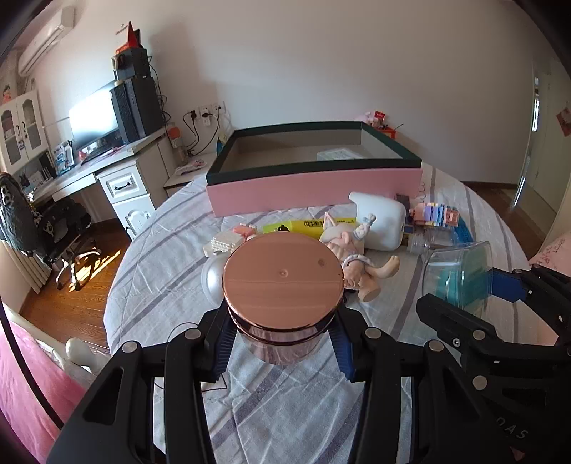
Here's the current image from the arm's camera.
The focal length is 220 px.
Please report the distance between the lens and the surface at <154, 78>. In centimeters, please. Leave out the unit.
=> 99.4
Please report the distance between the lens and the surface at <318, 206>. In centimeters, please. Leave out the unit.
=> 27.6
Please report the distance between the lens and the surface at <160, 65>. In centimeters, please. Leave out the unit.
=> 94.7
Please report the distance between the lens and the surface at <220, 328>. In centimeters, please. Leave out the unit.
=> 8.0
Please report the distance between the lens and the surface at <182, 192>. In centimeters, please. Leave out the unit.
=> 34.7
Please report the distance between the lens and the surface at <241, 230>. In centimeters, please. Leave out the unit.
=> 22.0
